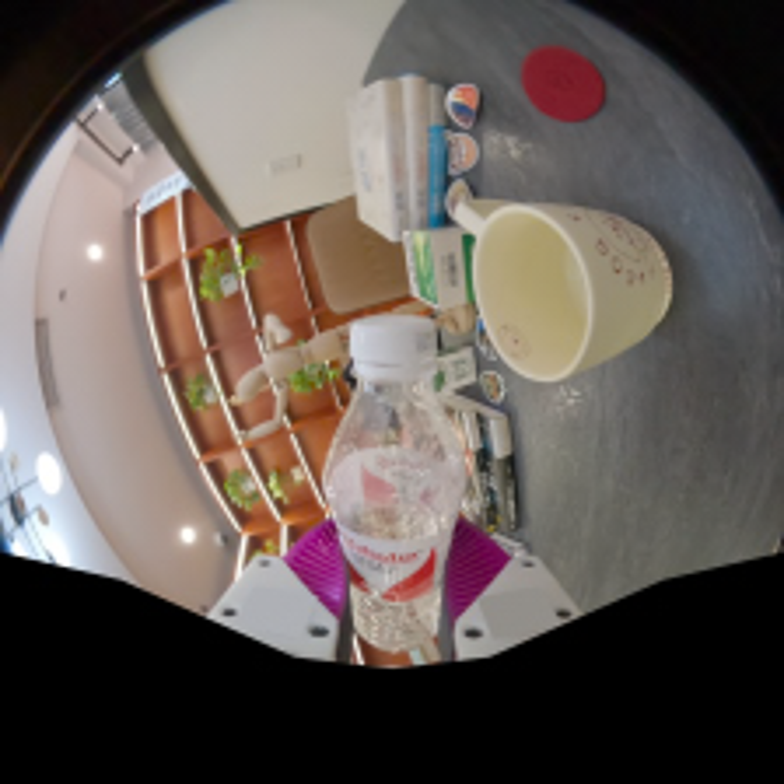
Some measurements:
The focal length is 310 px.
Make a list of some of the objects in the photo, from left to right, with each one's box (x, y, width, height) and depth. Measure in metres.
wooden shelf: [140, 256, 42, 24], 1.739 m
green potted plant: [182, 374, 35, 36], 2.042 m
green potted plant: [200, 245, 62, 56], 1.861 m
green potted plant: [224, 469, 35, 42], 2.291 m
green potted plant: [266, 466, 38, 38], 2.437 m
green potted plant: [287, 364, 53, 28], 2.273 m
brown chair: [308, 196, 102, 119], 0.925 m
book: [346, 80, 64, 162], 0.411 m
green white box: [402, 228, 74, 84], 0.292 m
green white box: [434, 346, 42, 46], 0.426 m
small round badge: [444, 133, 36, 42], 0.257 m
small round badge: [444, 178, 28, 42], 0.302 m
cream mug: [455, 200, 217, 182], 0.172 m
small round badge: [480, 371, 28, 35], 0.407 m

